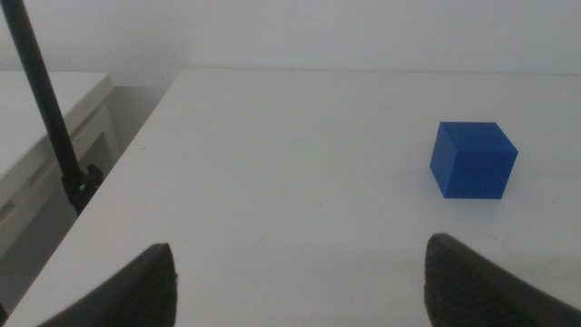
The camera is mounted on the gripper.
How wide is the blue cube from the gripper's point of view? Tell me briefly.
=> About 7.3 centimetres, judging by the image.
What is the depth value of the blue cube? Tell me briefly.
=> Depth: 33.7 centimetres.
